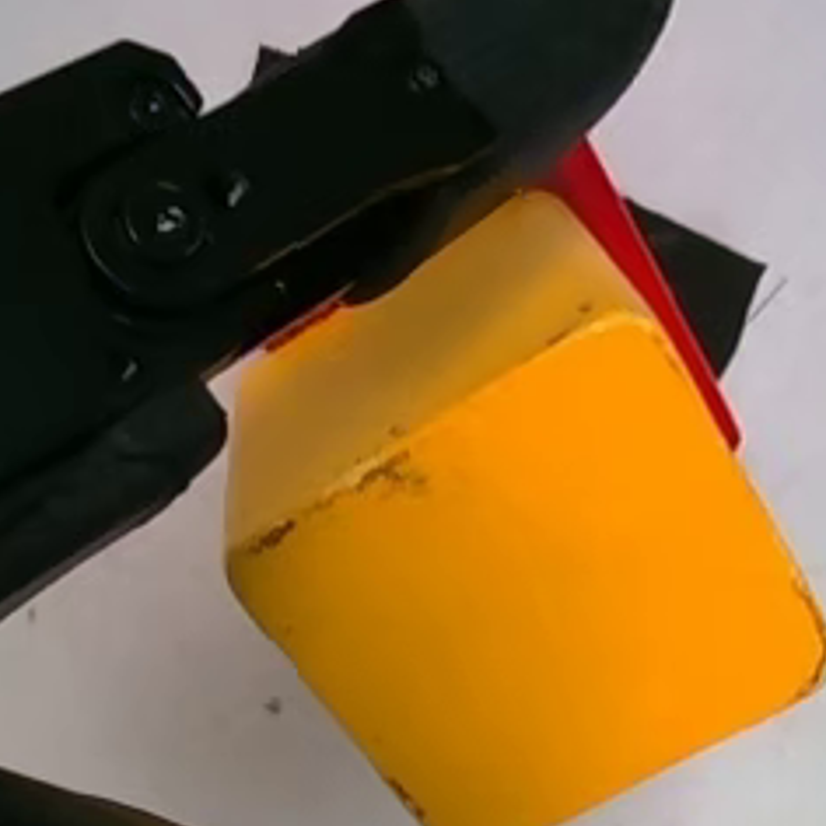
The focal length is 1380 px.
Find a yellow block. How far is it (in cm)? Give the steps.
Location: (502, 540)
Edges: (299, 669), (708, 419)
Span in pixels = √((708 − 299)² + (669 − 419)²) = 479 px
Physical span ≈ 4.6 cm
Depth = focal length × physical span / span in pixels = 1380 × 4.6 / 479 = 13.3 cm
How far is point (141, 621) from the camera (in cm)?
25.0
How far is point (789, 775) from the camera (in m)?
0.27
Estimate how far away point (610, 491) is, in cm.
13.1
